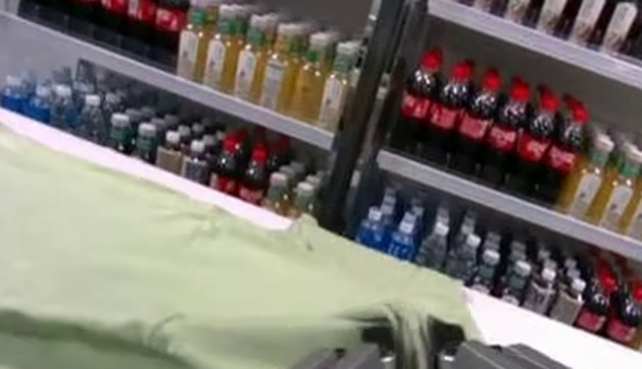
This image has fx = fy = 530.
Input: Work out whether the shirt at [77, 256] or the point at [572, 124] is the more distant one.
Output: point at [572, 124]
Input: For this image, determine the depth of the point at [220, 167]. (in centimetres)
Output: 135.3
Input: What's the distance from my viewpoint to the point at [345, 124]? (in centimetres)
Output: 115.0
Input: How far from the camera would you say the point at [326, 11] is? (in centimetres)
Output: 150.0
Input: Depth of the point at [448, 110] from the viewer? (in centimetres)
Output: 119.4
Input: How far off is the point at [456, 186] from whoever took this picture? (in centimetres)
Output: 118.7
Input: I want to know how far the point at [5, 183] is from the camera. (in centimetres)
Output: 46.5
